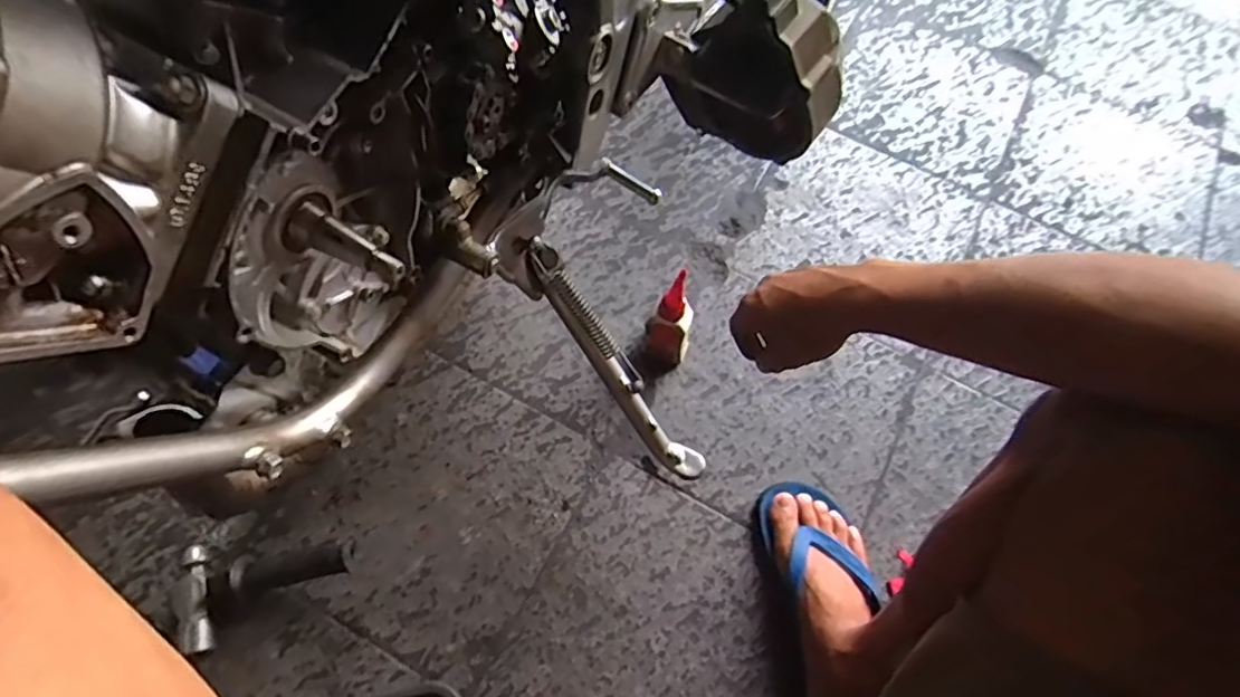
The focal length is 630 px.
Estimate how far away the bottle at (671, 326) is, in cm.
70.7
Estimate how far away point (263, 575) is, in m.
0.61
